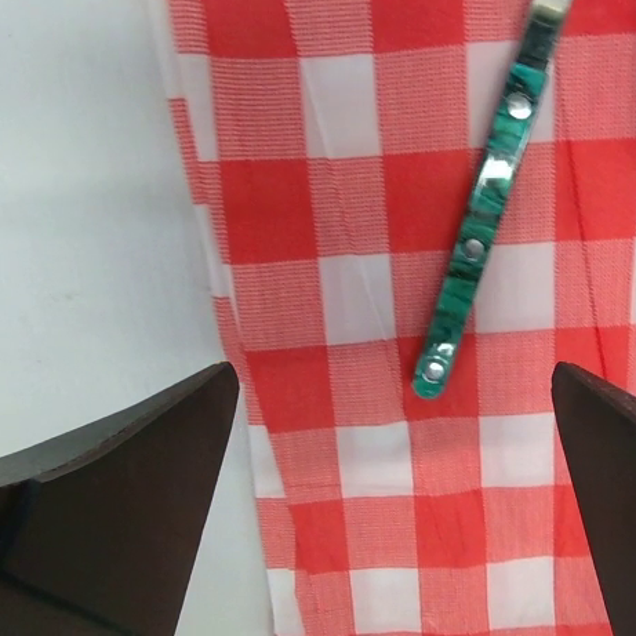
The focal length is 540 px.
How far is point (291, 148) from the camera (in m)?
0.18
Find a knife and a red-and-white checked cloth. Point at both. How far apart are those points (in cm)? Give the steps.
Knife: at (507, 135), depth ~ 17.0 cm
Red-and-white checked cloth: at (331, 94), depth ~ 17.3 cm
Difference across the image ~ 5.7 cm
Depth difference = 17.3 - 17.0 = 0.3 cm
Distance = sqrt(difference across the image**2 + depth difference**2) = sqrt(5.7**2 + 0.3**2) = 5.7 cm
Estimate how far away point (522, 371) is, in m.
0.20
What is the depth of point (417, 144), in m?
0.18
